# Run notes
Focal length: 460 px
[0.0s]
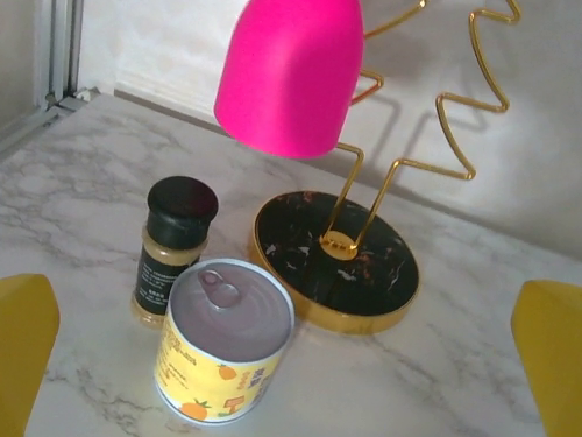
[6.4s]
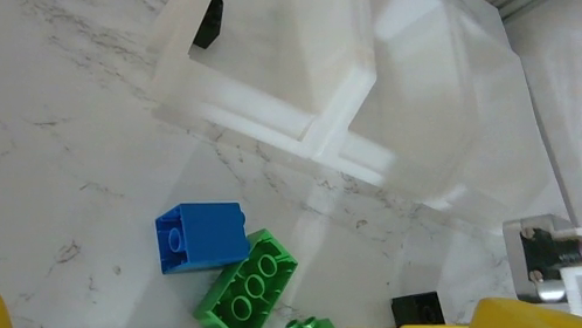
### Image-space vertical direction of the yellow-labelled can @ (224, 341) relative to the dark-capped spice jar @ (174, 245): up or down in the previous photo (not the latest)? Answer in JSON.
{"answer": "down"}

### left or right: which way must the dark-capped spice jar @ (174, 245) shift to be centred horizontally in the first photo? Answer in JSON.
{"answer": "right"}

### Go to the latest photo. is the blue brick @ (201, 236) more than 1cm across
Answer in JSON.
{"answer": true}

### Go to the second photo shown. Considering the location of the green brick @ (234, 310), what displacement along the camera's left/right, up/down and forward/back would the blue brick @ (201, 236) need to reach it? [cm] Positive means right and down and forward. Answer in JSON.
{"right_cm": 1.7, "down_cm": 4.4, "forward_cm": 2.0}

